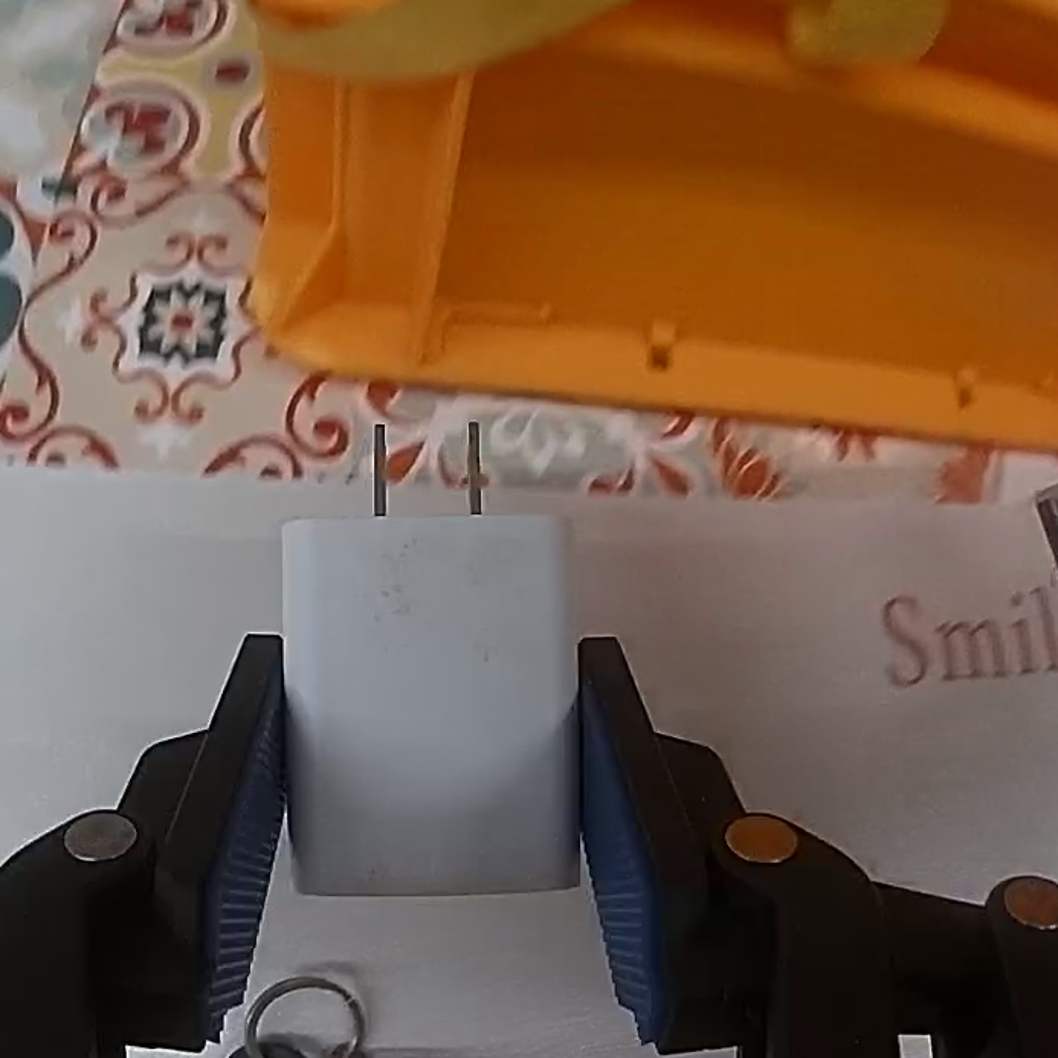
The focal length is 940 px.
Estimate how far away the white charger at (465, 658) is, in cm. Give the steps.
Real span ≈ 3.4 cm
Opposite edges: (285, 663), (575, 656)
Apparent span = √((575 − 285)² + (663 − 656)²) = 290 px
Distance = focal length × real span / apparent span = 940 × 3.4 / 290 = 11.0 cm
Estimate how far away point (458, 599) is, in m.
0.108
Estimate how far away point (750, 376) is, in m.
0.230
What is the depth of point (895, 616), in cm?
22.0
